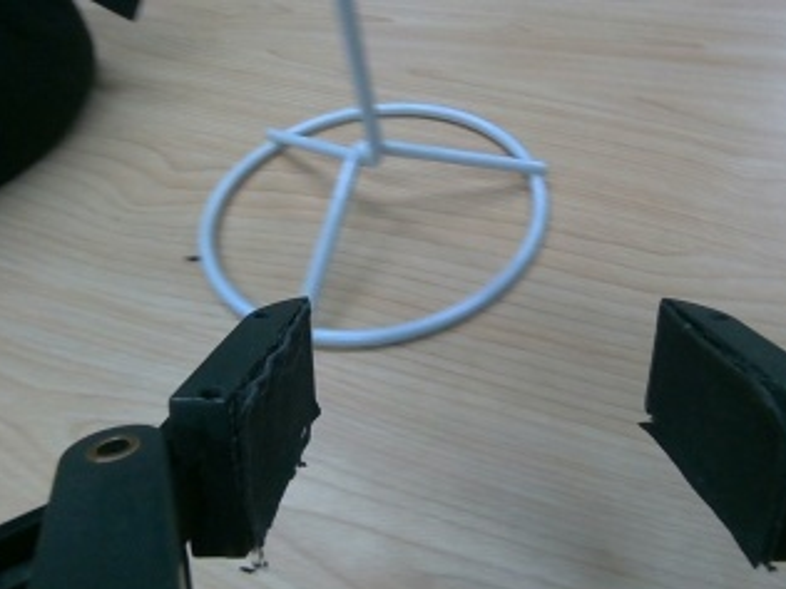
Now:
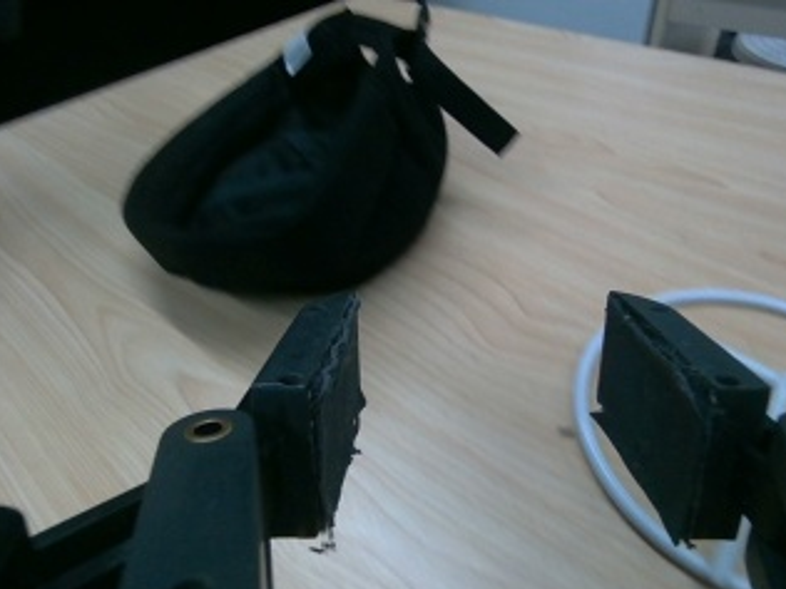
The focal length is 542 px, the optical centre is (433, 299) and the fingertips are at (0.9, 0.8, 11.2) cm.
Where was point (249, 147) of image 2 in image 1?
out of view
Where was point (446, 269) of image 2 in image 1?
[100, 149]
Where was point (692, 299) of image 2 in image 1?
[335, 120]
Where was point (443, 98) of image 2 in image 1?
out of view
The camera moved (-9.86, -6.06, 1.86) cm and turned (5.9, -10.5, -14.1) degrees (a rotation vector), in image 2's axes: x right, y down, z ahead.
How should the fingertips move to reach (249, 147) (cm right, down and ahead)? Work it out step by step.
Match in image 1: out of view, so can't triangulate
Depth: about 31.3 cm
Right of the camera = (x - centre x) * depth / focal length = (249 - 433) * 31.3 / 542 = -10.6 cm
Down from the camera = (y - centre y) * depth / focal length = (147 - 299) * 31.3 / 542 = -8.8 cm
From the fingertips = (right, down, depth) - fingertips = (-10.6, -8.8, 31.3) - (0.9, 0.8, 11.2) = (-11.5, -9.6, 20.1) cm
Between the fingers? no
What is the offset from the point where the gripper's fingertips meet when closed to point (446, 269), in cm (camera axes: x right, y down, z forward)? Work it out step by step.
Match in image 1: (100, 149)
Lens distortion: small
Corrected for the turn = (100, 149) rotated by (-5.9, 10.5, 14.1) degrees = (264, 160)
Shift in x = 264 - 446 = -182 px
Pixels from centre = 264 - 433 = -169 px
Depth = (focal length * move right - pixels from centre * move ahead) / shift = (542 * (-9.86) - (-169) * 1.86) / (-182) = (-5344.12 - (-314.34)) / (-182) = -5029.78 / (-182) = 27.6 cm
Right of the camera = (x - centre x) * depth / focal length = (446 - 433) * 27.6 / 542 = 0.7 cm
Down from the camera = (y - centre y) * depth / focal length = (269 - 299) * 27.6 / 542 = -1.5 cm
From the fingertips = (right, down, depth) - fingertips = (0.7, -1.5, 27.6) - (0.9, 0.8, 11.2) = (-0.2, -2.3, 16.4) cm
Between the fingers? no
